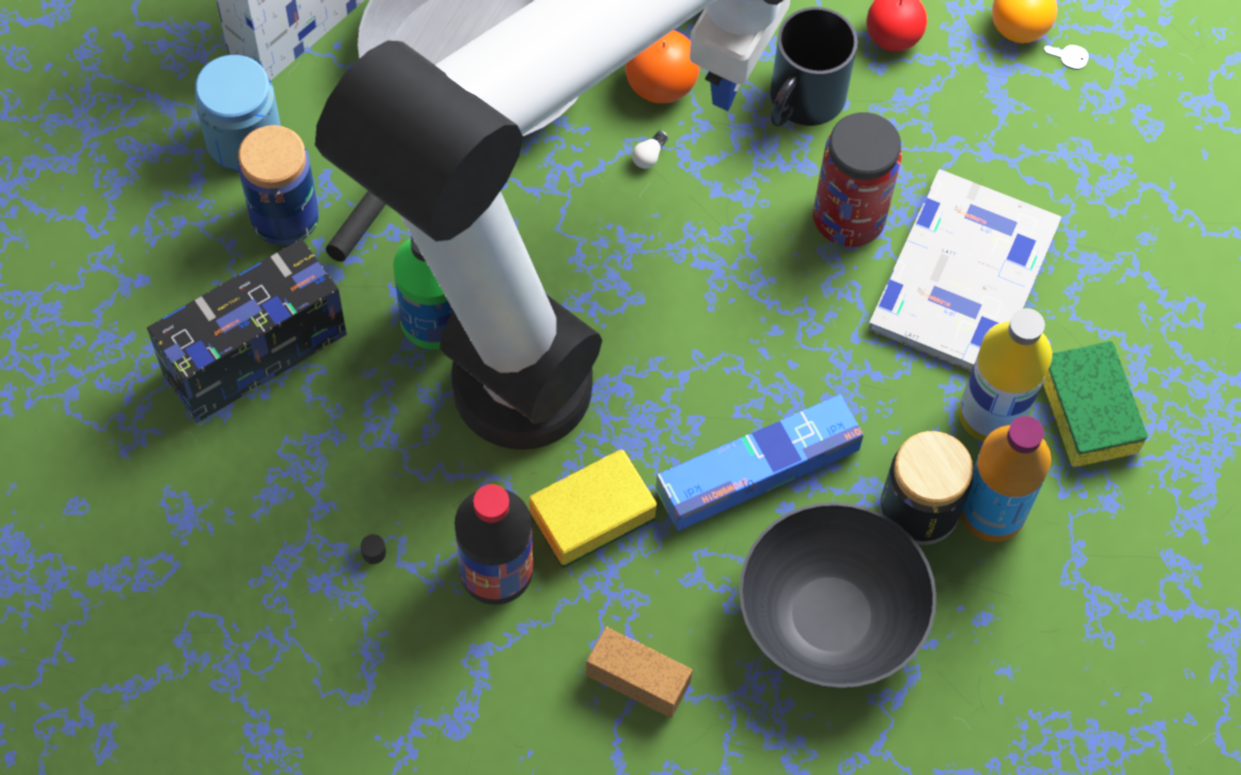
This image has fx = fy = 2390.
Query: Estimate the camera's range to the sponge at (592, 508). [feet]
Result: Around 7.1 ft.
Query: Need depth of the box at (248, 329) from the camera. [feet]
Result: 7.2 ft, roughly.
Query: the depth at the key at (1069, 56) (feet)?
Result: Somewhere near 8.0 ft.
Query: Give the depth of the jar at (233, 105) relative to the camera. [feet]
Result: Roughly 7.5 ft.
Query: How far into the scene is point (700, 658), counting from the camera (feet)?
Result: I'd estimate 7.1 ft.
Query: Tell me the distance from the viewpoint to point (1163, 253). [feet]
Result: It's 7.7 ft away.
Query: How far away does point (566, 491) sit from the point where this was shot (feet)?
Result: Somewhere near 7.2 ft.
